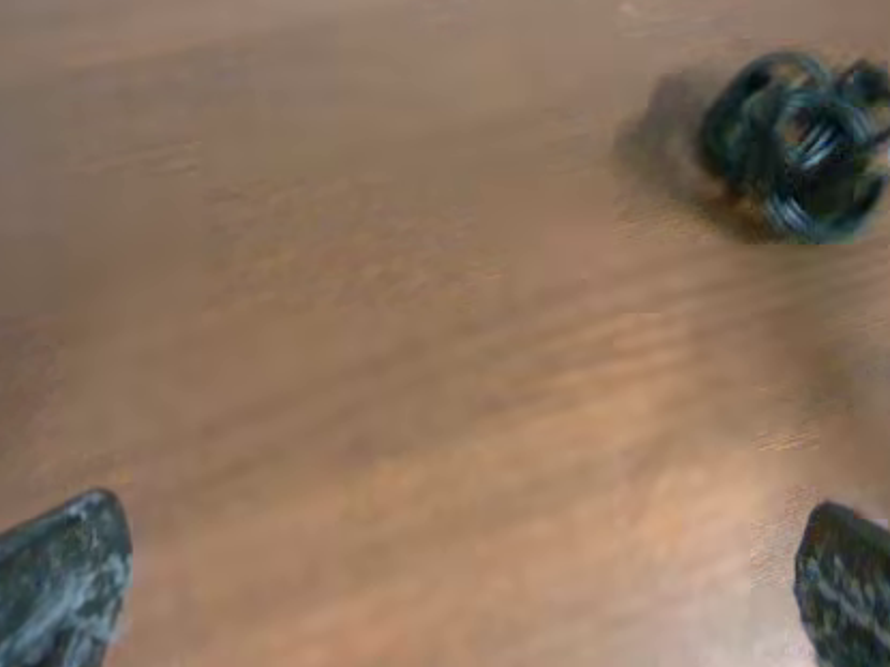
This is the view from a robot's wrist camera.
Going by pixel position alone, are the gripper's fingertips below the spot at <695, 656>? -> no
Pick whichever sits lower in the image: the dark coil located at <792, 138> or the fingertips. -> the fingertips
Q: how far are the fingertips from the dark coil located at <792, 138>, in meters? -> 0.334
